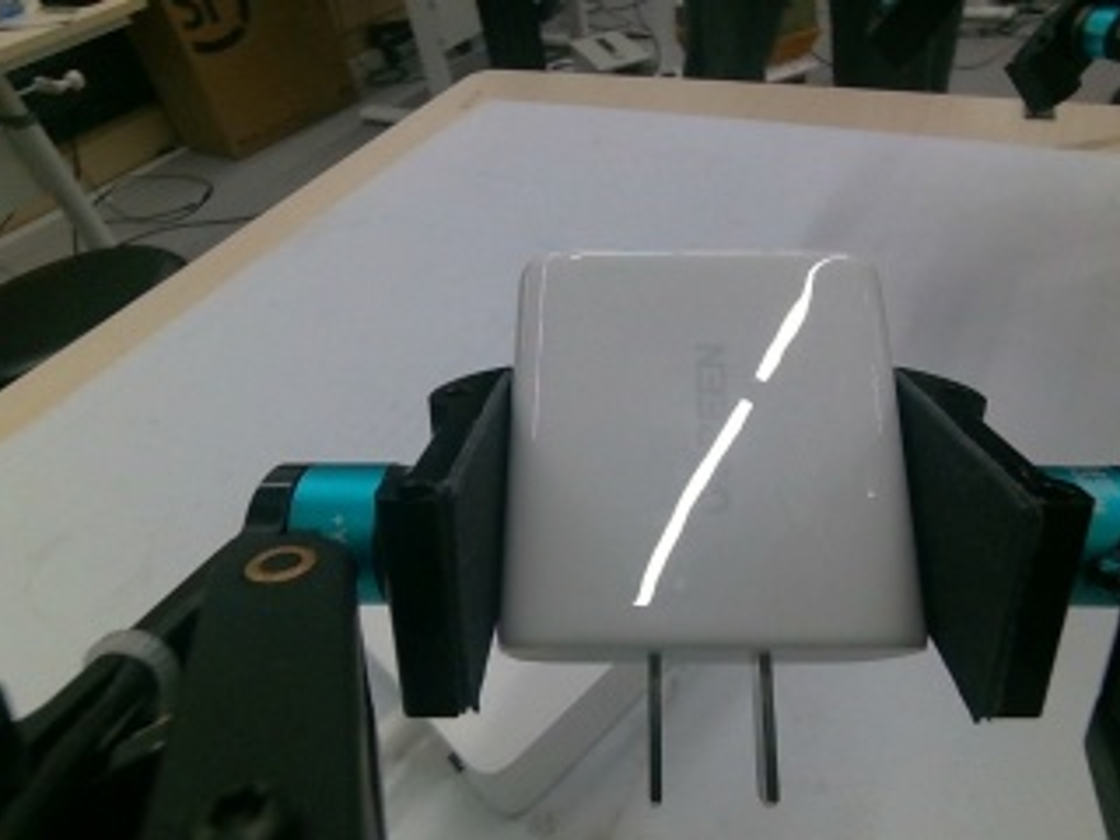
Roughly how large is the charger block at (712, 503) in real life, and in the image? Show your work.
True size ≈ 5.2 cm
Edges: (712, 257), (712, 656)
Size in the image = 656 - 257 = 399 px
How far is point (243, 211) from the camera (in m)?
2.073
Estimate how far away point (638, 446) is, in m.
0.093
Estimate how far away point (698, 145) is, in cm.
53.3
